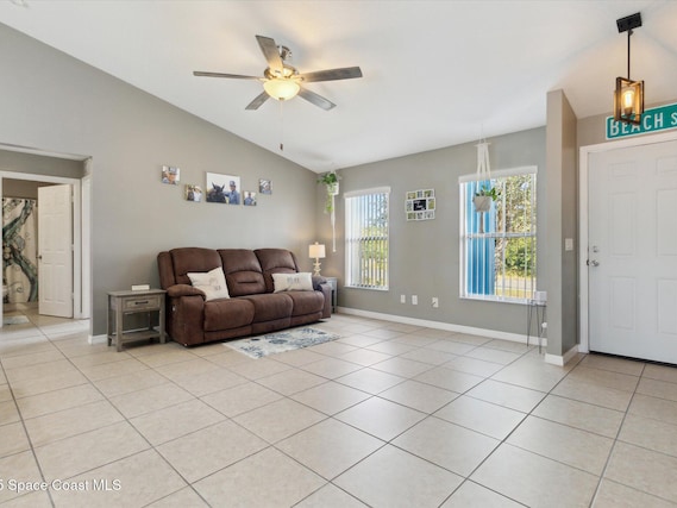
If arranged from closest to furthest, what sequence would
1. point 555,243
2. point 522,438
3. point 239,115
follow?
point 522,438, point 555,243, point 239,115

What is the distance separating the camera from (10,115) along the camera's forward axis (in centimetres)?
382

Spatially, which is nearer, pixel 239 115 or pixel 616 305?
pixel 616 305

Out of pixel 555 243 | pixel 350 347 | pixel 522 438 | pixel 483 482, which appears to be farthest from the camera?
pixel 350 347

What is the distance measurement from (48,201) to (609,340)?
838 cm

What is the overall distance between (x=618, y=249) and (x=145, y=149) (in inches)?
221

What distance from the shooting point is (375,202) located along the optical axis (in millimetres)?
5970

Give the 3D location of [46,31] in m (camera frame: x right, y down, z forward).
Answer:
(-3.01, -2.30, 3.78)

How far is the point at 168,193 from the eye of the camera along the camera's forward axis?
4.91m

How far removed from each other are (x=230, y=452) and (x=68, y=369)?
2.38 metres

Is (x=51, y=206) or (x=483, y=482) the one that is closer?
(x=483, y=482)

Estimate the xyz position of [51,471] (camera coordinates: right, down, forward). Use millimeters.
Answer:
(-1468, 1116, 1870)

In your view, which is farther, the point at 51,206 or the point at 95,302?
the point at 51,206

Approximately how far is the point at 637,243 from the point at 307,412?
361cm

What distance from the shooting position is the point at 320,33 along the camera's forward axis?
122 inches

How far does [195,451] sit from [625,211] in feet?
14.3

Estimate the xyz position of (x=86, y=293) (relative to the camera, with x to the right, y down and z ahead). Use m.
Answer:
(-4.16, 0.65, 6.03)

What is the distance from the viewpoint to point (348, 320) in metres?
5.74

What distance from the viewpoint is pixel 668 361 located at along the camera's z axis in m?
3.50

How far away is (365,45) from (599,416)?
11.1 feet

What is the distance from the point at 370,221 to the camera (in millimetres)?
6037

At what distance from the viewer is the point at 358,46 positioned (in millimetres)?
3213

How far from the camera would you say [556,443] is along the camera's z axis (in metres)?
2.14
